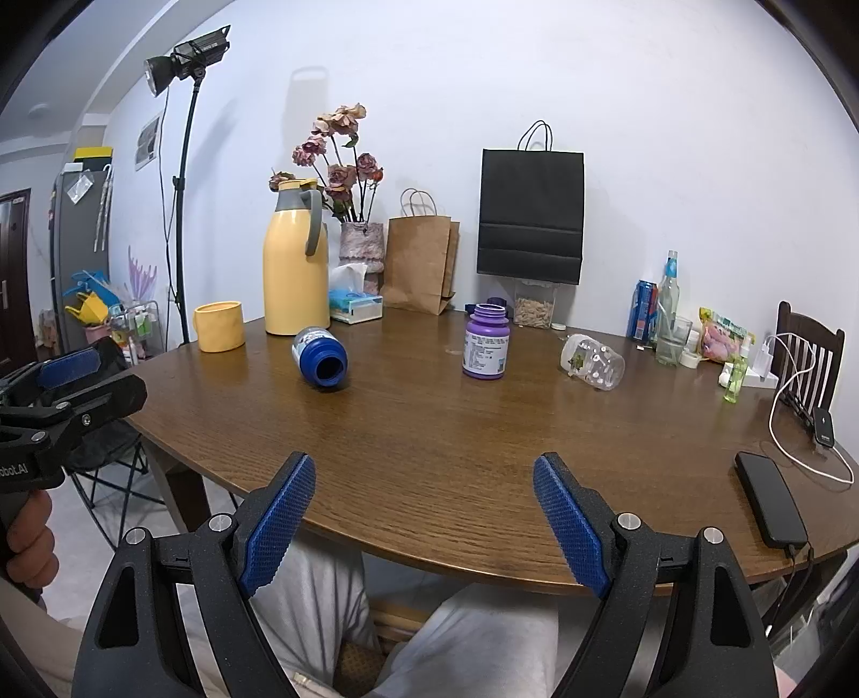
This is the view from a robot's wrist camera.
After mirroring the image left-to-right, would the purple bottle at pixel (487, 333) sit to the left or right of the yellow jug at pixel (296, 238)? left
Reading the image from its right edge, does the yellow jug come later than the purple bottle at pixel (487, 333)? yes
